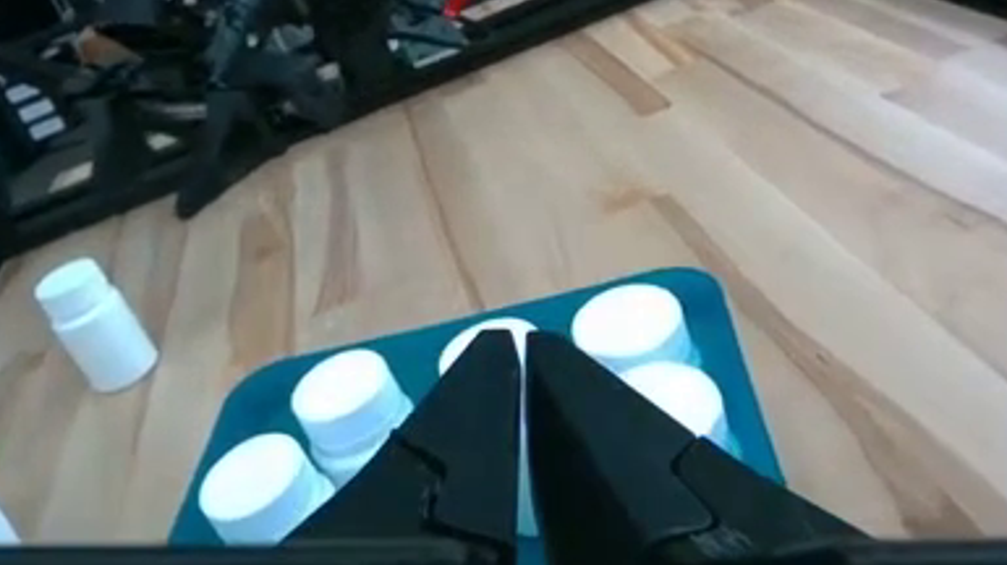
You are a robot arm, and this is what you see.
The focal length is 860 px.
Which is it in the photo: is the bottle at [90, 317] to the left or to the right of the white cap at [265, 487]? left
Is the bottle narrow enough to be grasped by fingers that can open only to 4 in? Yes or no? Yes.
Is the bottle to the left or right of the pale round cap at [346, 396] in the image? left
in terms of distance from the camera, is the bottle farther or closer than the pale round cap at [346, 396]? farther
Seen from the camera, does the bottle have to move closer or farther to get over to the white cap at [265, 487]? closer
